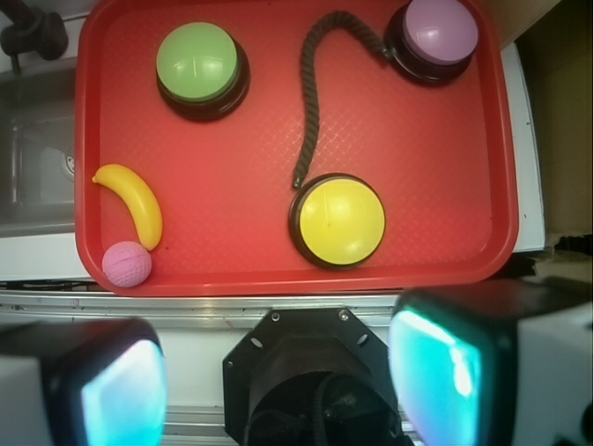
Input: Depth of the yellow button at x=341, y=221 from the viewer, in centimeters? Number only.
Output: 26.2
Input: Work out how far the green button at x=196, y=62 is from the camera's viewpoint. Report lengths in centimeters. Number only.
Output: 26.5
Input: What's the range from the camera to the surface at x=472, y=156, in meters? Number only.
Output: 0.297
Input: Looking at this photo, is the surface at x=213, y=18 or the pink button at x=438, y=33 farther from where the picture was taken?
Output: surface at x=213, y=18
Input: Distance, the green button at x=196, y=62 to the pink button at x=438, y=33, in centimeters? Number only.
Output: 21.7
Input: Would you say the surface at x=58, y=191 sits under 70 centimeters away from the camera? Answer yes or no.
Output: yes
